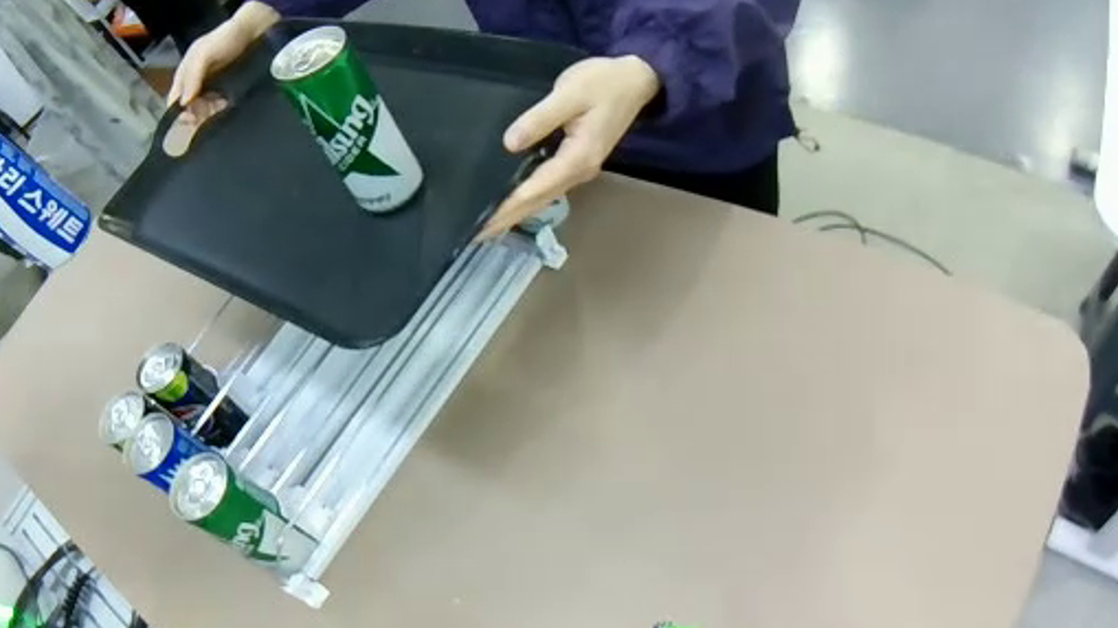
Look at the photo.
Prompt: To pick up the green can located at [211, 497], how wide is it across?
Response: 4.4 cm

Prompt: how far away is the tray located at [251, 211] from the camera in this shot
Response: 63.7 cm

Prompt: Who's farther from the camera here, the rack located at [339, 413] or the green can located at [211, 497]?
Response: the rack

